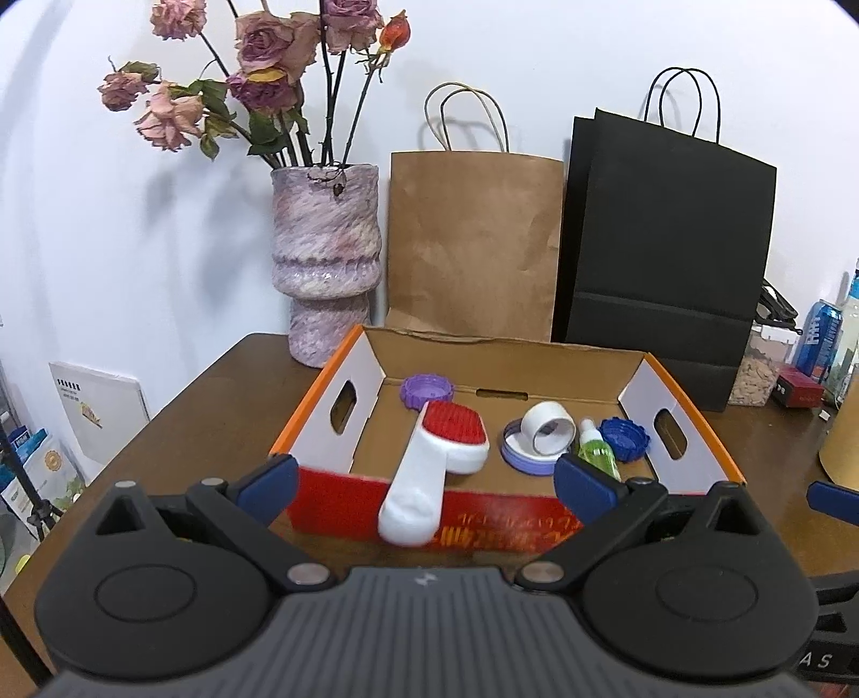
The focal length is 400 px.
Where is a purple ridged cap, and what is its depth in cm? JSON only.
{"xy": [419, 389], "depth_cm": 40.6}
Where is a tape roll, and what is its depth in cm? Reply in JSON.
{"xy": [547, 427], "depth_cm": 35.4}
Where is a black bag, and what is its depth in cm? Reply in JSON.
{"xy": [666, 214], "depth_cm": 35.2}
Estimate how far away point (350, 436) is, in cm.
33.5
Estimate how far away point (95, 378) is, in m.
0.698
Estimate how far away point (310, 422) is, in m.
0.278
